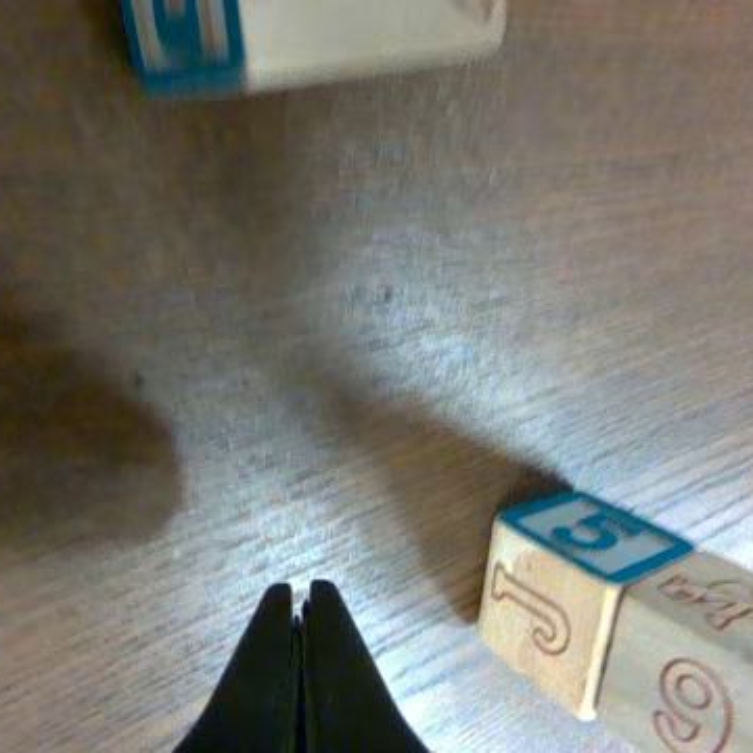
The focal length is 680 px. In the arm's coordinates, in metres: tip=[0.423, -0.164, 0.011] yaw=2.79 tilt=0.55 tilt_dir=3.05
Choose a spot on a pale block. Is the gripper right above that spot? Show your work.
Pale block: at (735, 655)
Going straight down, the gripper lands at: (238, 548)
Offset right in the image ≈ 0.062 m
Offset up in the image ≈ -0.012 m
Image right, in the arm's axes = (cos(yaw), sin(yaw)) = (cos(2.79), sin(2.79)) = (-0.939, 0.344)
Image up, in the arm's axes = (-sin(yaw), cos(yaw)) = (-0.344, -0.939)
Move = offset right · image right + offset up · image up = 0.062 · (-0.939, 0.344) + (-0.012) · (-0.344, -0.939) = (-0.054, 0.033) m
Target = tip + move = (0.423, -0.164) + (-0.054, 0.033) = (0.369, -0.131) m
Length of the move = √((-0.054)² + 0.033²) = 0.063 m
Lined up (within 0.02 m)? 0.063 ≥ 0.02, so no
